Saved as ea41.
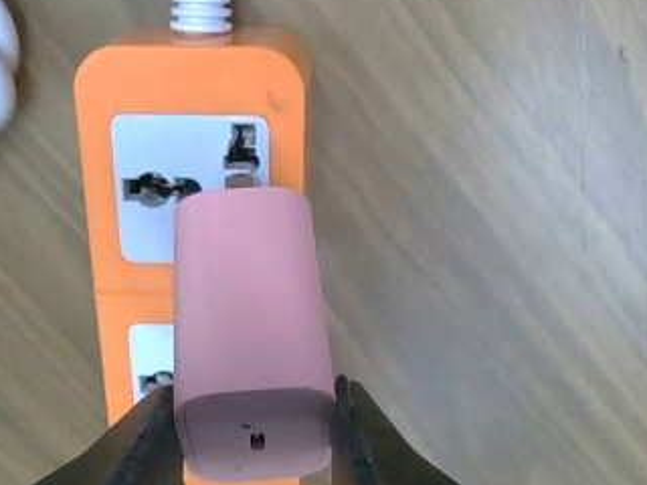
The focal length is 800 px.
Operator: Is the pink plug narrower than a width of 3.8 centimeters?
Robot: Yes.
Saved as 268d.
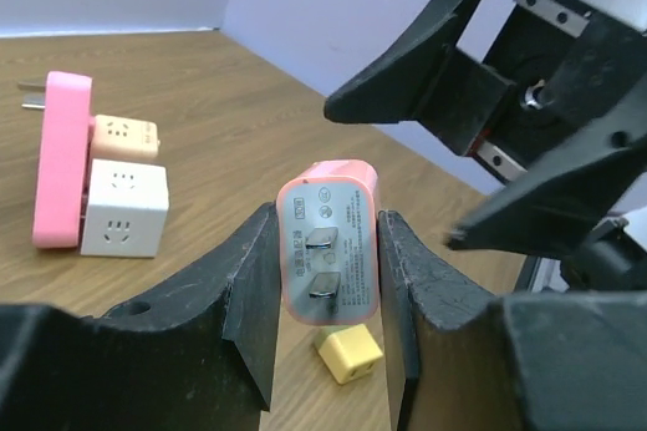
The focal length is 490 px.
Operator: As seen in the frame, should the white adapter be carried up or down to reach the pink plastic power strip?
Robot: Up.
